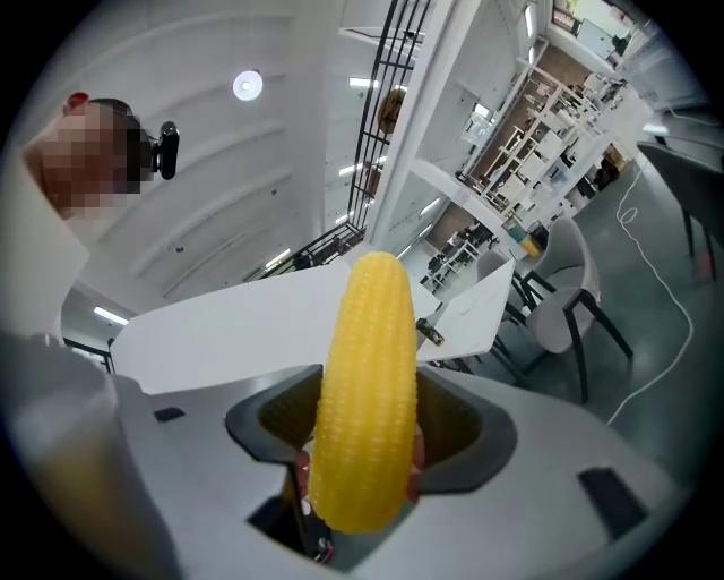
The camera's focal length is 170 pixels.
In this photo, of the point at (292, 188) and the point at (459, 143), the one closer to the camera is the point at (459, 143).
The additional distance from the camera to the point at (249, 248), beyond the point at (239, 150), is 2.52 m.
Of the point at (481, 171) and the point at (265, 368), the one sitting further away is the point at (481, 171).
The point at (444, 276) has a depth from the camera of 6.53 m.
